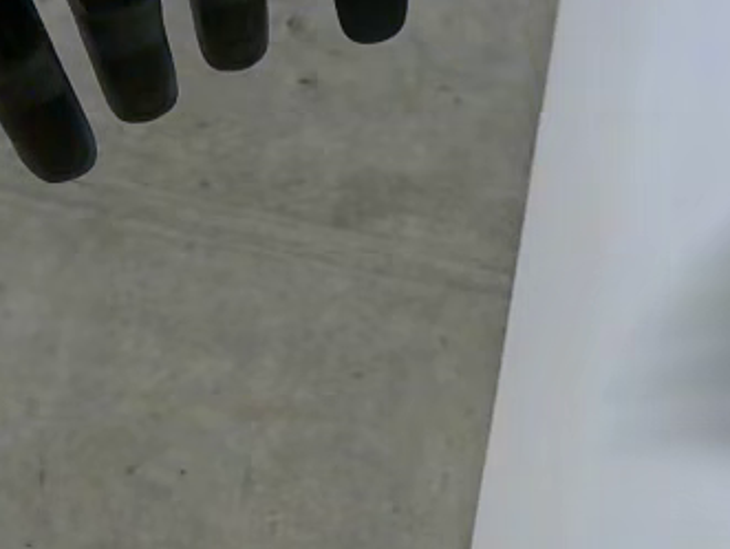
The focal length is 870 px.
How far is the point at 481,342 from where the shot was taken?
0.55m

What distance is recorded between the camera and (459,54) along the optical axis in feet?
1.91

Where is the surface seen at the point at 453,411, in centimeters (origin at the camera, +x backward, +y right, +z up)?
(-53.7, 5.5, -8.6)

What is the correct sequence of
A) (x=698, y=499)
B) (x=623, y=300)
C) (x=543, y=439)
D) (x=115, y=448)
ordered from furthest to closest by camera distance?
(x=115, y=448) → (x=543, y=439) → (x=623, y=300) → (x=698, y=499)

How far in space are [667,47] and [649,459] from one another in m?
0.17

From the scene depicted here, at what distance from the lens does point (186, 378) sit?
1.715ft

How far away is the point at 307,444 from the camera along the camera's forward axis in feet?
1.72

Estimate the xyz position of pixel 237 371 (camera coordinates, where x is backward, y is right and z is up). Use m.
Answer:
(-0.527, -0.078, -0.060)

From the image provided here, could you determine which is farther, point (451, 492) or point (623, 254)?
point (451, 492)

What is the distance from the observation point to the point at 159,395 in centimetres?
51.9

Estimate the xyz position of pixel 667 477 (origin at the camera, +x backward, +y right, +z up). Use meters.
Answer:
(-0.269, 0.097, -0.065)

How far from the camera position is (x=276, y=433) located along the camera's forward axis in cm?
52.2

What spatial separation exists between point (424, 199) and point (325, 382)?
134 mm

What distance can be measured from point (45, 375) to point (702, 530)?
39.7 centimetres

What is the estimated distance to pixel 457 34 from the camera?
586 mm

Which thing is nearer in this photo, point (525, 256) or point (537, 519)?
point (537, 519)

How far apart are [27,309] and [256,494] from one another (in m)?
0.17

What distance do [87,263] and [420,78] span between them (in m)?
0.24

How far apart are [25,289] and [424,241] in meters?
0.24

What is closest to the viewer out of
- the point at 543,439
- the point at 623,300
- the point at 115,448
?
the point at 623,300

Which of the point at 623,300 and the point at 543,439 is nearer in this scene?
the point at 623,300

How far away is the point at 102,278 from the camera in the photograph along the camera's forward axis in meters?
0.53

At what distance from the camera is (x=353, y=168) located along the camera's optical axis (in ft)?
1.84
